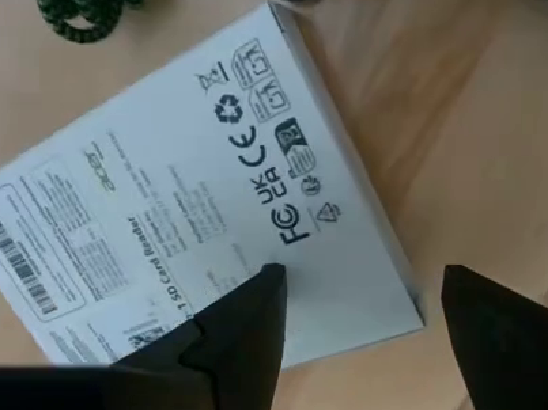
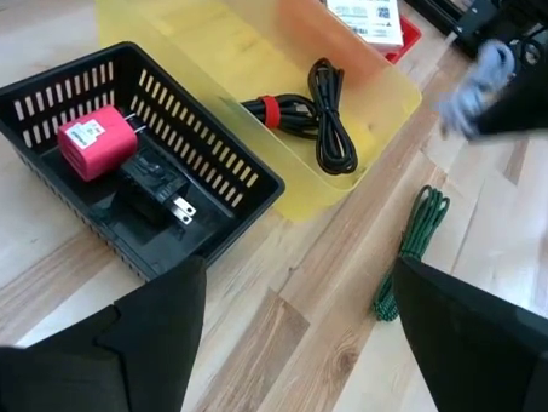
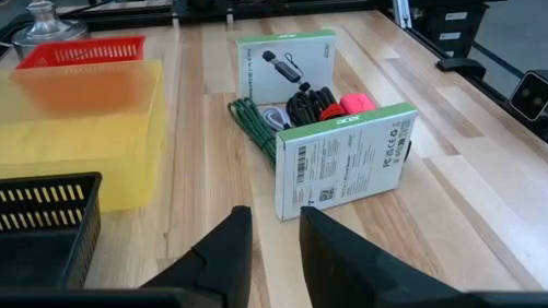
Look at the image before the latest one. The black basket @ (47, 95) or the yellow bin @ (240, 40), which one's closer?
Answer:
the black basket
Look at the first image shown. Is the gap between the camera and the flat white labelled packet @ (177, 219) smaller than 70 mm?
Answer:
no
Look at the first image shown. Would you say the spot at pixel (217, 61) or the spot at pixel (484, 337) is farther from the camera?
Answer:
the spot at pixel (217, 61)
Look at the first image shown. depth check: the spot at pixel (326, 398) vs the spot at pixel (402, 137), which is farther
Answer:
the spot at pixel (326, 398)
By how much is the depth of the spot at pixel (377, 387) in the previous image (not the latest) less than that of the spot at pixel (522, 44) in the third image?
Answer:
2521 mm
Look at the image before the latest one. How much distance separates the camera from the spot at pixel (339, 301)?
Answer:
308 mm
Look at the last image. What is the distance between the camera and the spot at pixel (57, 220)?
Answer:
284 mm
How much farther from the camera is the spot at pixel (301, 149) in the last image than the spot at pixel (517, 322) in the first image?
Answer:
199 mm
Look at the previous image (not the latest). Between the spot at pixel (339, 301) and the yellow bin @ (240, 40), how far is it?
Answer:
284 mm
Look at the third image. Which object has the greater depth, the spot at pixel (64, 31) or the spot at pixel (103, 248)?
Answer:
the spot at pixel (64, 31)
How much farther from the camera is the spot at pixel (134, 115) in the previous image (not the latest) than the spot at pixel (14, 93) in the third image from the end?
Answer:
159 mm
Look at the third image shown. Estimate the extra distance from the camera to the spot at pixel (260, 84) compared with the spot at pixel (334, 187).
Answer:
129 mm
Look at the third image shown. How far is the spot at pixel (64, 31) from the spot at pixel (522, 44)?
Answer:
3198 mm
